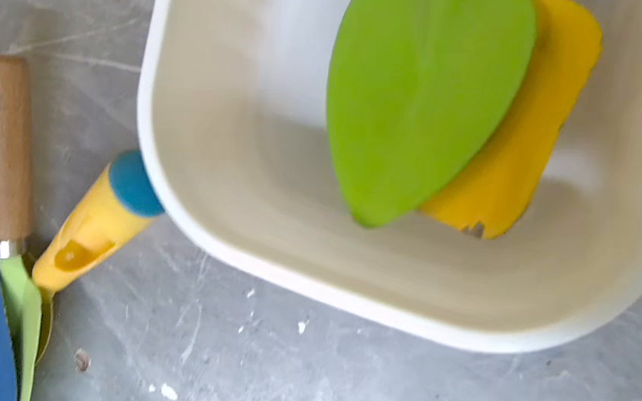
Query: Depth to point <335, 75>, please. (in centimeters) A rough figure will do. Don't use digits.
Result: Twenty centimetres.
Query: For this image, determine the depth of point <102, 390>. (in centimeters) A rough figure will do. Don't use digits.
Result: Twenty-five centimetres.
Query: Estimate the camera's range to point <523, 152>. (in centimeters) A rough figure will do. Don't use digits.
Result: Seventeen centimetres.
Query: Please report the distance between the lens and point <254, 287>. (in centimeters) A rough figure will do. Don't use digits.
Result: Twenty-three centimetres.
